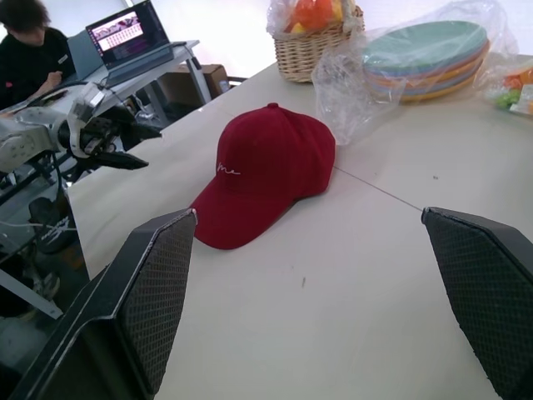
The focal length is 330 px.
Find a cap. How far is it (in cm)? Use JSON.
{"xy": [276, 152], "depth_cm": 44.1}
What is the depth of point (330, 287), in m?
0.35
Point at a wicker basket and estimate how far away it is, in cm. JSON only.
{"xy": [298, 54], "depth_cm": 69.3}
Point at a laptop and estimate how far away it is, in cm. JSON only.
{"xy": [130, 41], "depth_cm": 155.3}
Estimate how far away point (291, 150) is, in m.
0.44
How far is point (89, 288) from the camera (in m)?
0.06
